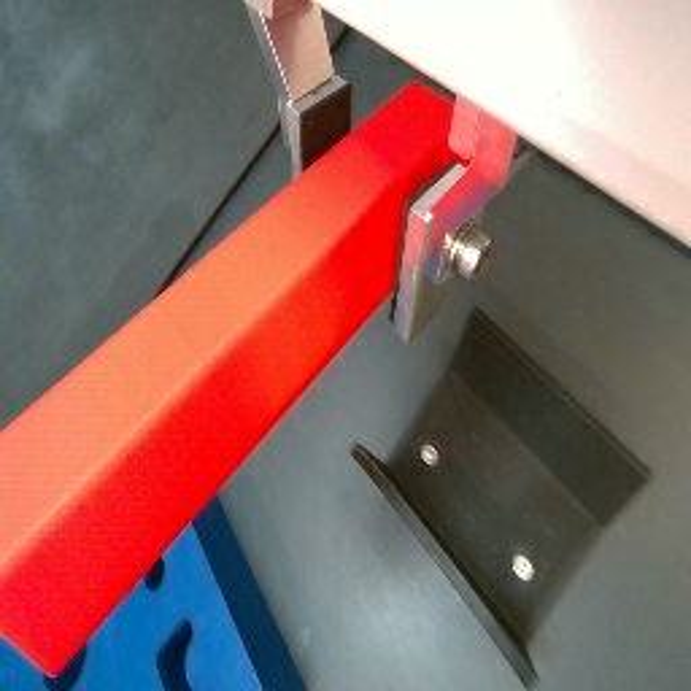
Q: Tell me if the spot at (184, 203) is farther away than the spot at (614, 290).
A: Yes.
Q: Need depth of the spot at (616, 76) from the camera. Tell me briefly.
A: About 0.057 m from the camera.
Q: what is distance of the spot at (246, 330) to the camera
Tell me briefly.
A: Estimated at 0.103 m.
